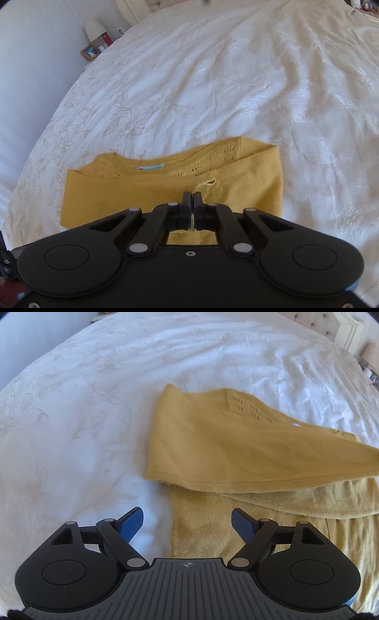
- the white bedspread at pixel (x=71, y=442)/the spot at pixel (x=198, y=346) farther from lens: the spot at pixel (x=198, y=346)
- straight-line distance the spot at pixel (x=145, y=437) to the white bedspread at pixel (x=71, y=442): 10.9cm
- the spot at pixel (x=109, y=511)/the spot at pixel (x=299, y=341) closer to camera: the spot at pixel (x=109, y=511)
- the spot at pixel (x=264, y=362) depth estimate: 36.3cm
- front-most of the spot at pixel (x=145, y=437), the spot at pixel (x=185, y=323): the spot at pixel (x=145, y=437)
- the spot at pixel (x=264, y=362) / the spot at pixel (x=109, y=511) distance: 47.2cm
